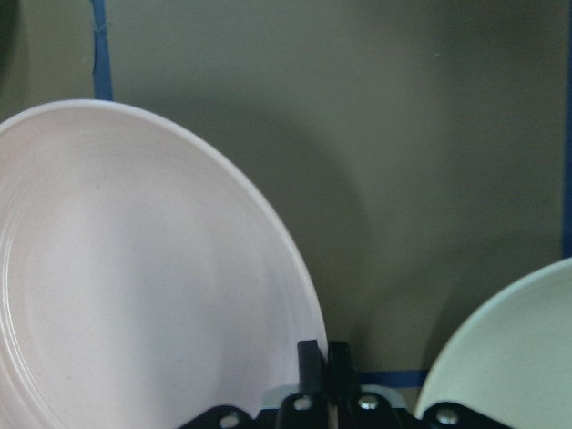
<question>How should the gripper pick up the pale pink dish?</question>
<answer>Pinch its rim gently and keep it level</answer>
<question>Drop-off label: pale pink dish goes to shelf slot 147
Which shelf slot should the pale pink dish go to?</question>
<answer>Slot 147</answer>
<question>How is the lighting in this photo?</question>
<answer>Rather dim, with soft shadows</answer>
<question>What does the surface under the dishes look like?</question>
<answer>Plain greyish-brown with blue lines</answer>
<question>Give an estimate of the distance between the point @ (515, 362) and the pink plate @ (134, 270).</question>
<answer>201 millimetres</answer>
